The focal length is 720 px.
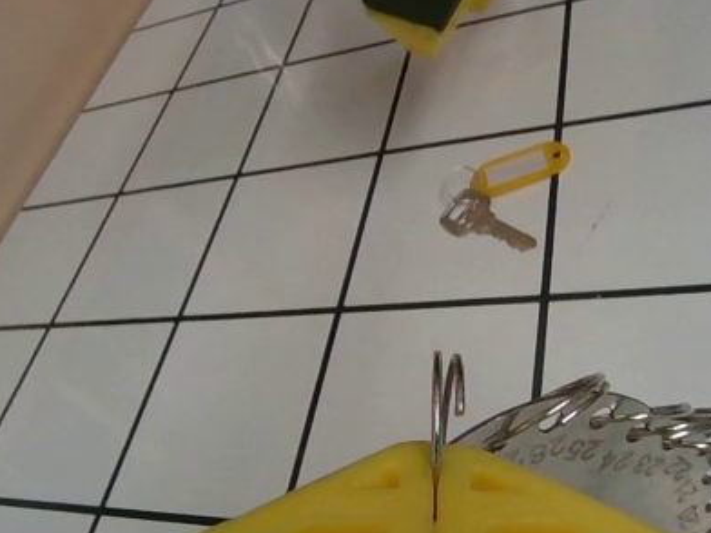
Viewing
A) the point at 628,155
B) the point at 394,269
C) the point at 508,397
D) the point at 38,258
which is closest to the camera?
the point at 508,397

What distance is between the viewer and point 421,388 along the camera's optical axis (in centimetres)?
30.0

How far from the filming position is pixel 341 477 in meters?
0.083

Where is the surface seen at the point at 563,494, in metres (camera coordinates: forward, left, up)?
(0.076, -0.022, -0.024)

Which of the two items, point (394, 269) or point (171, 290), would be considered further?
point (171, 290)

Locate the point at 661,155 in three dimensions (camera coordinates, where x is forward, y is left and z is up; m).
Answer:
(0.308, -0.137, 0.050)

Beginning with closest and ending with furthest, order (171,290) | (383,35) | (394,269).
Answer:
(394,269) → (171,290) → (383,35)

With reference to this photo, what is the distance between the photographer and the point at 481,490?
0.261 feet

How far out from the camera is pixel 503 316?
0.987 feet

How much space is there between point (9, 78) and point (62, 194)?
0.441 ft

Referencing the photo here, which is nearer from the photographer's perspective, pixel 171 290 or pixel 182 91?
pixel 171 290

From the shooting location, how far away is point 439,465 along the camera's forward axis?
8.4 centimetres

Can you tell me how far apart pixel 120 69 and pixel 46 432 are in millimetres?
333

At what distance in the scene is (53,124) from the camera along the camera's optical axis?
23.63 inches

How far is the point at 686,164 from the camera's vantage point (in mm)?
299

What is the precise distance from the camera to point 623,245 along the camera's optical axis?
292 mm

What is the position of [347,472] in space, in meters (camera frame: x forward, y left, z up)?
(0.085, 0.001, -0.024)

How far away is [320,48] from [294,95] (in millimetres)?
45

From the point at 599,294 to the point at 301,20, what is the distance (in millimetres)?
334

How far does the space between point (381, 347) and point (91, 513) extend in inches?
6.08

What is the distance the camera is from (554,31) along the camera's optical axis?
38.8 cm

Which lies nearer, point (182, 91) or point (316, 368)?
point (316, 368)

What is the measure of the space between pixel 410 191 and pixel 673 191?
0.430ft
